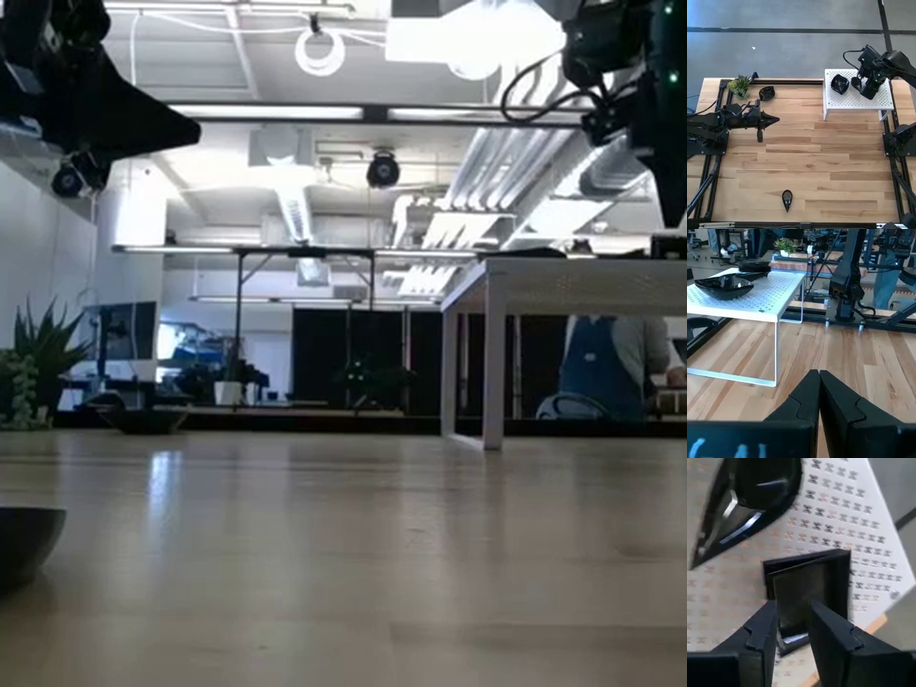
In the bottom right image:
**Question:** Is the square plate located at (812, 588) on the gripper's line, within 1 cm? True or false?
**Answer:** False.

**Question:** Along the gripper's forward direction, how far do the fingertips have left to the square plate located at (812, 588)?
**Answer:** 6.9 cm.

